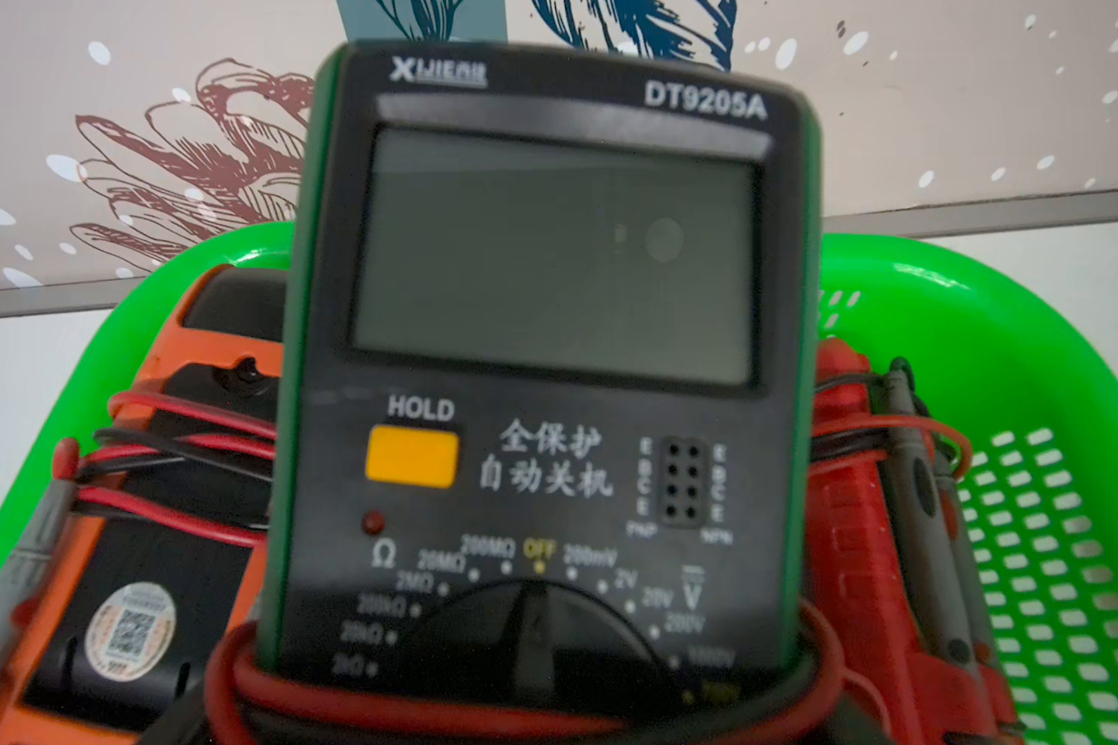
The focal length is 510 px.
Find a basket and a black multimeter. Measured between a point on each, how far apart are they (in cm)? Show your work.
Basket: at (1112, 604), depth ≈ 15.7 cm
Black multimeter: at (544, 383), depth ≈ 7.7 cm
Difference in the image plane ≈ 19.2 cm
Depth difference = 15.7 - 7.7 = 8.0 cm
Total distance = √(difference in the image plane² + depth difference²) = √(19.2² + 8.0²) = 20.8 cm
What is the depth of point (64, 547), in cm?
12.9
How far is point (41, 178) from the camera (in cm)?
31.7
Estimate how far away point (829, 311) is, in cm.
21.9
